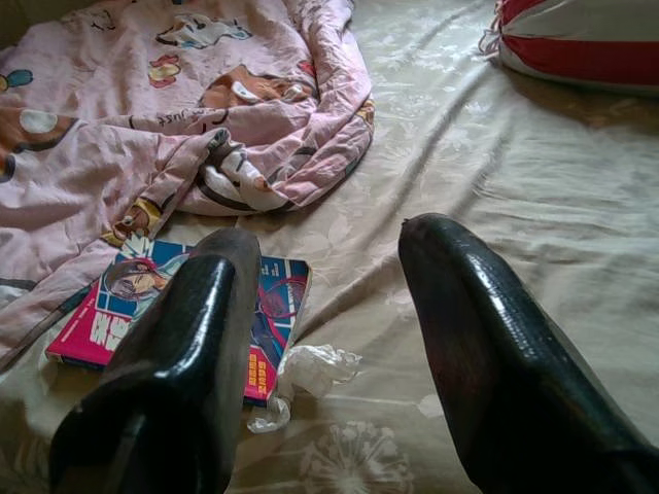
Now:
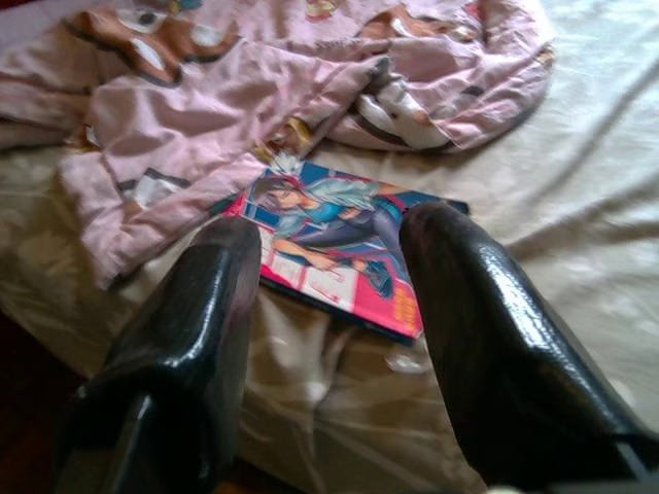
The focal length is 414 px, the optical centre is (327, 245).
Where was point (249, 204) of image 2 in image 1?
[103, 294]
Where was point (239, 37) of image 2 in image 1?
[75, 119]
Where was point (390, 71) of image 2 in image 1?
[229, 141]
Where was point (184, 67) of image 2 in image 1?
[17, 157]
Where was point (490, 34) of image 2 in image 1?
[321, 90]
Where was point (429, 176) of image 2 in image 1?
[276, 235]
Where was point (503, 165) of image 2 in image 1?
[339, 214]
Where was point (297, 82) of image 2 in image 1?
[141, 161]
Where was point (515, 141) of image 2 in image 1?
[349, 190]
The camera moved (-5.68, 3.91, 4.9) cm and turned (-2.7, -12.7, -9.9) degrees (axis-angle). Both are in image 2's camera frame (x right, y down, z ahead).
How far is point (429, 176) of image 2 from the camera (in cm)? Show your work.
Match in image 1: (276, 235)
Lens distortion: small
With the camera's turn undone = (276, 235) rotated by (2.7, 12.7, 9.9) degrees = (372, 215)
Shift in x = 372 - 429 = -57 px
Pixels from centre = 372 - 327 = 45 px
Depth = (focal length * move right - pixels from centre * move ahead) / shift = (414 * (-5.68) - 45 * 4.9) / (-57) = (-2351.52 - 220.5) / (-57) = -2572.02 / (-57) = 45.1 cm
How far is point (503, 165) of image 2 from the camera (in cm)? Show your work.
Match in image 1: (339, 214)
Lens distortion: small
With the camera's turn undone = (339, 214) rotated by (2.7, 12.7, 9.9) degrees = (440, 204)
Shift in x = 440 - 503 = -63 px
Pixels from centre = 440 - 327 = 113 px
Depth = (focal length * move right - pixels from centre * move ahead) / shift = (414 * (-5.68) - 113 * 4.9) / (-63) = (-2351.52 - 553.7) / (-63) = -2905.22 / (-63) = 46.1 cm
